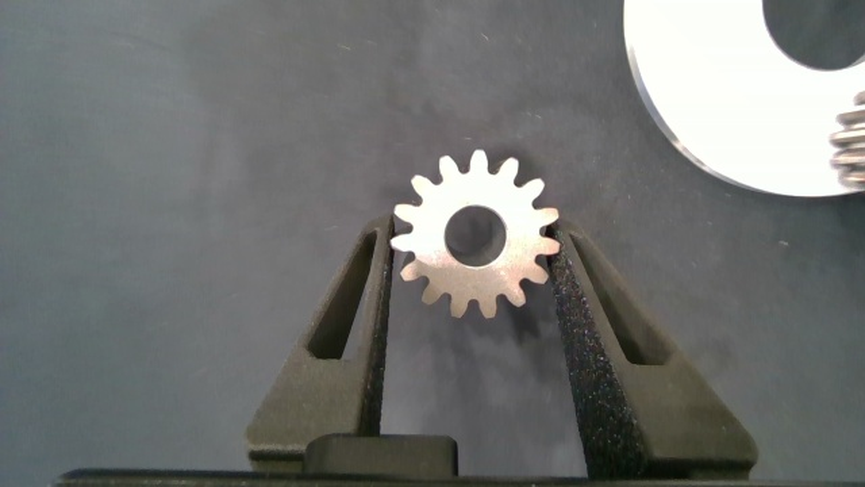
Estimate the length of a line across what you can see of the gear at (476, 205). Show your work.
Real span: about 3.6 cm
Opposite edges: (472, 299), (479, 150)
Apparent span = sqrt((479 - 472)^2 + (299 - 150)^2) = 149 px
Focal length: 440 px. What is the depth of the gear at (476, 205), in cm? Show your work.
Distance from the camera = focal length * real span / apparent span = 440 * 3.6 / 149 = 10.6 cm
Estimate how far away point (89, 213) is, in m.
0.17
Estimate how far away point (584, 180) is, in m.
0.17
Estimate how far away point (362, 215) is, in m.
0.17
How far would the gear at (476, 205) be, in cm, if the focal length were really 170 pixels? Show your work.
Distance from the camera = focal length * real span / apparent span = 170 * 3.6 / 149 = 4.1 cm
